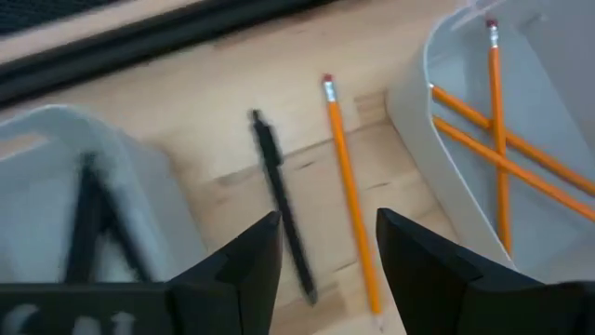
[INFO] the thin black pen near (282, 205) horizontal side vs hand: Left.
[INFO] the orange wooden pencil near (350, 190) left/right of gripper: Right.
